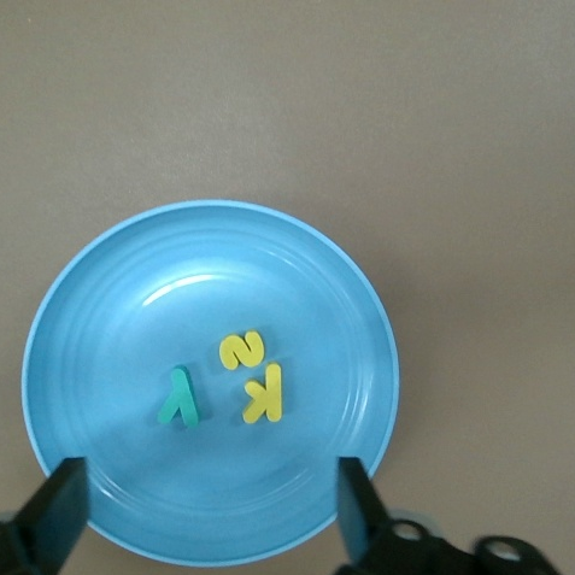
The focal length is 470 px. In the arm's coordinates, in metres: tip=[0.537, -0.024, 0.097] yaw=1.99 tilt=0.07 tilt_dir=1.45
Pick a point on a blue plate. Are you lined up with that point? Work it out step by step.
Blue plate: at (95, 312)
Spot straight below the gripper: (214, 383)
Error right in the picture ≈ -0.063 m
Error up in the picture ≈ 0.042 m
Picture right, in the arm's axes = (cos(yaw), sin(yaw)) = (cos(1.99), sin(1.99)) = (-0.407, 0.913)
Picture up, in the arm's axes = (-sin(yaw), cos(yaw)) = (-0.913, -0.407)
Move = error right × picture right + error up × picture up = -0.063 × (-0.407, 0.913) + 0.042 × (-0.913, -0.407) = (-0.013, -0.075) m
Goal = tip + move = (0.537, -0.024) + (-0.013, -0.075) = (0.524, -0.099) m
Length of the move = √((-0.013)² + (-0.075)²) = 0.076 m
Lined up (within 0.02 m)? 0.076 ≥ 0.02, so no
